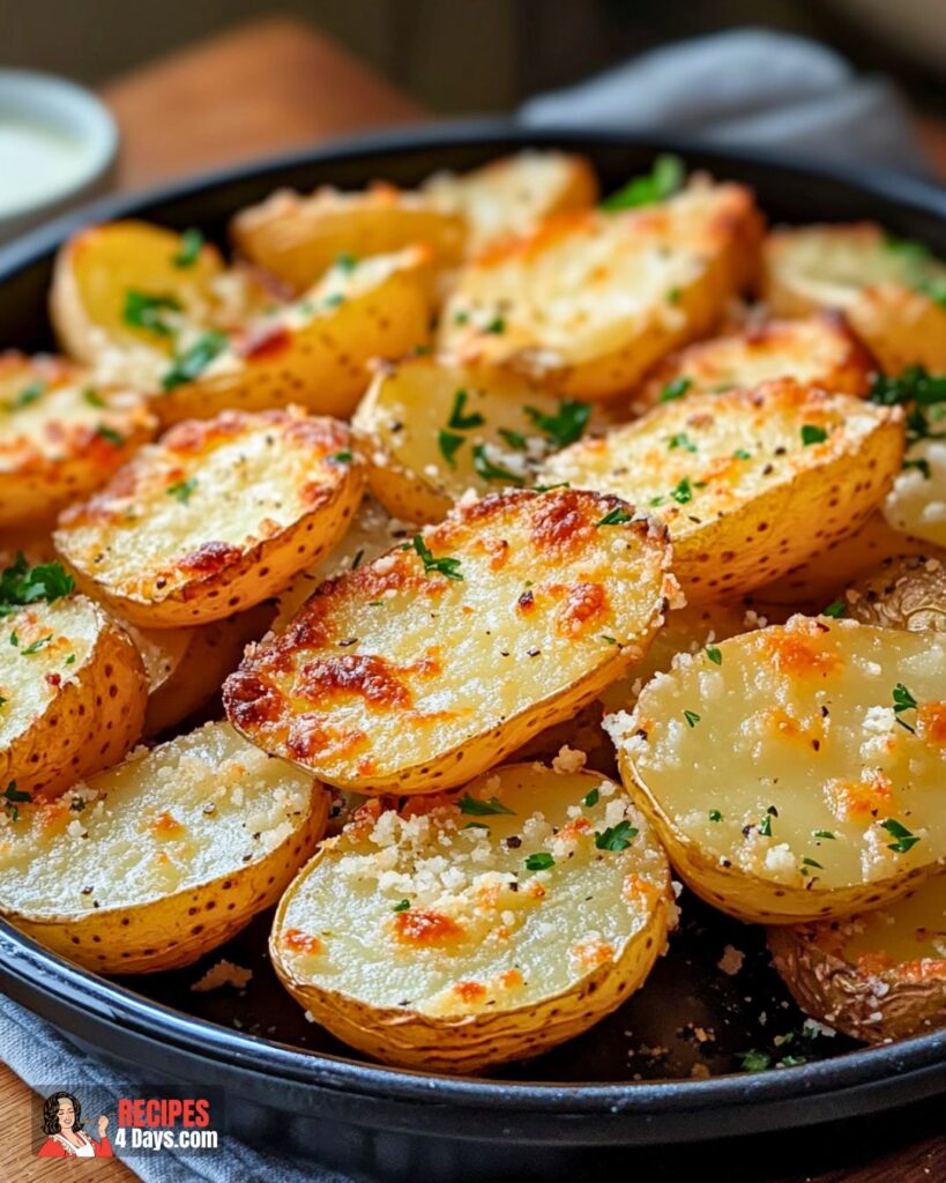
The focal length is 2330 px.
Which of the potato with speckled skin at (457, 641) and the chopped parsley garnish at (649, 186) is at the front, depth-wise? The potato with speckled skin is closest.
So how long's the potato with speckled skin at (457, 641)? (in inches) close to 2.3 in
